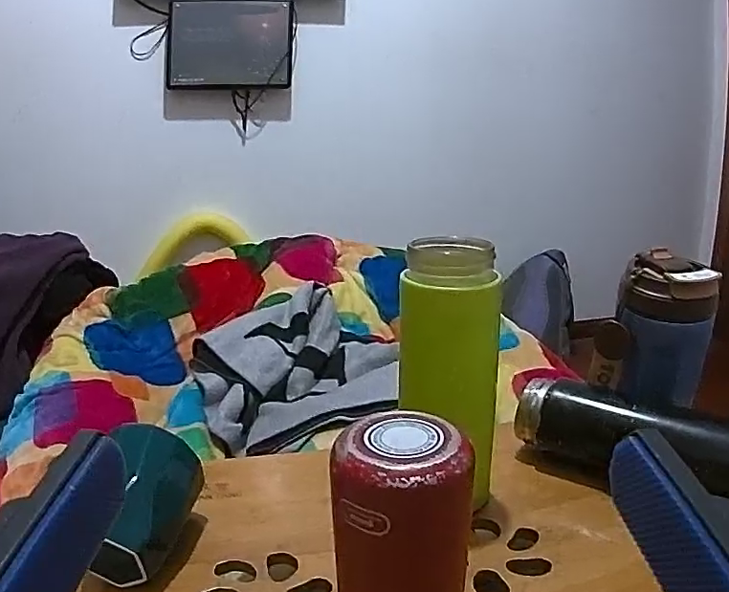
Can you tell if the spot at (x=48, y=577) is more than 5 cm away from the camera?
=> Yes
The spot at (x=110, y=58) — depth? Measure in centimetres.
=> 168.0 cm
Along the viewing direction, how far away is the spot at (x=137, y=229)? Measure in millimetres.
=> 1876 mm
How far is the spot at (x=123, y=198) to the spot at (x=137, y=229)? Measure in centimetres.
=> 11.4 cm
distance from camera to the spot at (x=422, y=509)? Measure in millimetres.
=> 216 mm
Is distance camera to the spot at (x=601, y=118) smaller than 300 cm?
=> Yes
